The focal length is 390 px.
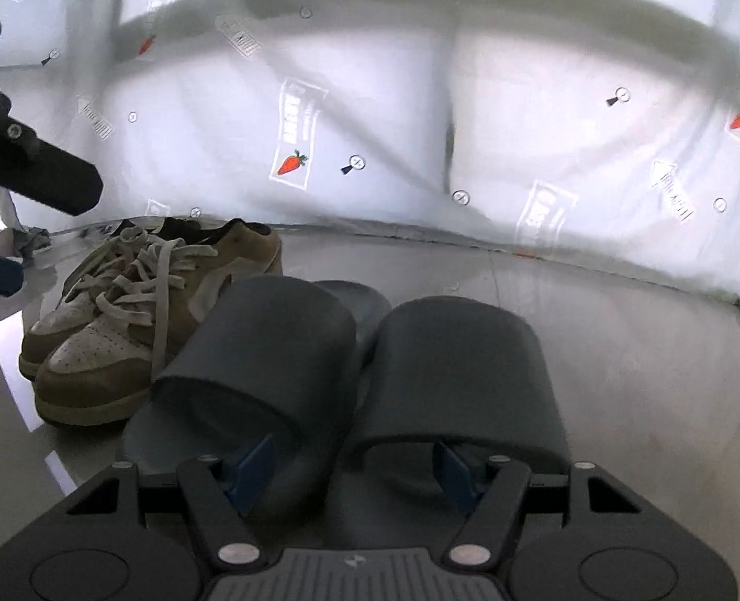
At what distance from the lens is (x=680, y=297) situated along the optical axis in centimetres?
52.6

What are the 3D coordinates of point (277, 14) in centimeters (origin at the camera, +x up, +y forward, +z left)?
(54.7, 57.5, 16.5)

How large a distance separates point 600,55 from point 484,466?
72.3cm

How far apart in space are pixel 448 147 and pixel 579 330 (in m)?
0.403

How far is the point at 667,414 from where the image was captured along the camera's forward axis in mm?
235

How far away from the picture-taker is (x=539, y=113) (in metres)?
0.567

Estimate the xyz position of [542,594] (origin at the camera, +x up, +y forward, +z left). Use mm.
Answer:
(-42, 41, -26)

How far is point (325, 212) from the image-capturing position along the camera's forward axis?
0.714 meters

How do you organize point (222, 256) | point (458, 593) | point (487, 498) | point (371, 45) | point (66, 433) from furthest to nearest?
point (371, 45) > point (222, 256) > point (66, 433) > point (487, 498) > point (458, 593)

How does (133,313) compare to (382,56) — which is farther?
(382,56)

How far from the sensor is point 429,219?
68.9 centimetres

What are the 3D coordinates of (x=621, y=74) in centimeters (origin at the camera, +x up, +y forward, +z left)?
(40.8, 48.9, -43.7)

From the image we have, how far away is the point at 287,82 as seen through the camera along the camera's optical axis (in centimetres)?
62.7

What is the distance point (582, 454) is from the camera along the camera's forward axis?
20.3 cm

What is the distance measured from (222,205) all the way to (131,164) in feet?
0.934

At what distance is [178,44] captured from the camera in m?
0.623

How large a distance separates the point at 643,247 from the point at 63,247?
3.948ft

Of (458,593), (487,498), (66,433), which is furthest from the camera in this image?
(66,433)

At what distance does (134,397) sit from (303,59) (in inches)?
25.23

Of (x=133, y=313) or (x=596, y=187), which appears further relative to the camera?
(x=596, y=187)

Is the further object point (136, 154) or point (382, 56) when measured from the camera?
point (136, 154)

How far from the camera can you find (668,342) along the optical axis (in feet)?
1.162

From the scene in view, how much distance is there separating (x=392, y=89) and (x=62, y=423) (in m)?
0.656
